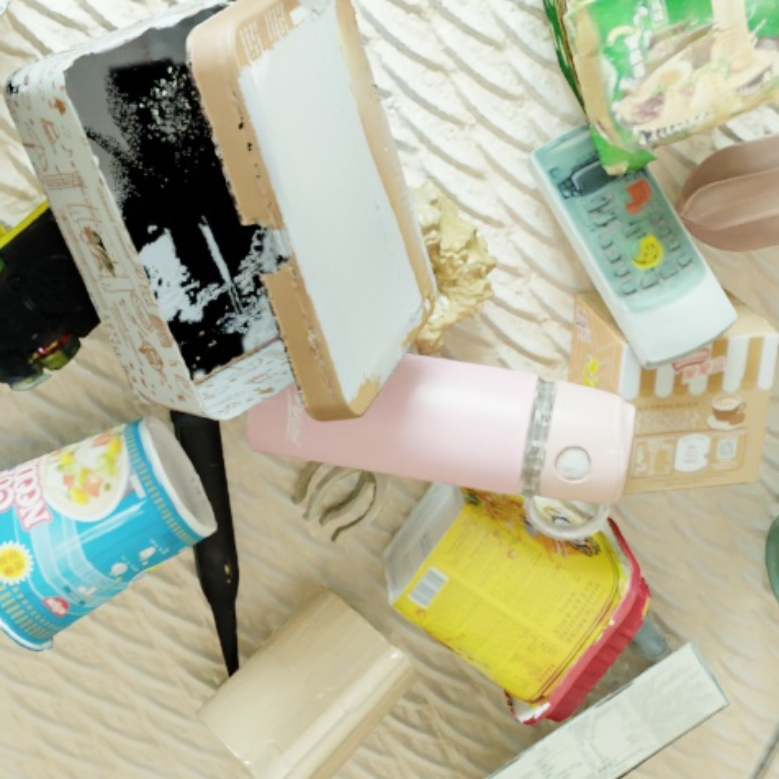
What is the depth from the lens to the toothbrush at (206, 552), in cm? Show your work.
Edge pixels: (194, 415), (237, 670)
Actual size across the view ≈ 14.8 cm
Apparent size = √((237 - 194)² + (670 - 415)²) = 259 px
Focal length ≈ 1500 px
Depth = focal length × actual size / apparent size = 1500 × 14.8 / 259 = 85.7 cm
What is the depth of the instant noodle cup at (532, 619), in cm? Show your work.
Edge pixels: (416, 504), (617, 658)
Actual size across the view ≈ 14.7 cm
Apparent size = √((617 - 416)² + (658 - 504)²) = 253 px
Depth = focal length × actual size / apparent size = 1500 × 14.7 / 253 = 87.2 cm
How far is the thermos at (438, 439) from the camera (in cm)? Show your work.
Edge pixels: (254, 407), (629, 471)
Actual size across the view ≈ 20.1 cm
Apparent size = √((629 - 254)² + (471 - 407)²) = 380 px
Depth = focal length × actual size / apparent size = 1500 × 20.1 / 380 = 79.3 cm
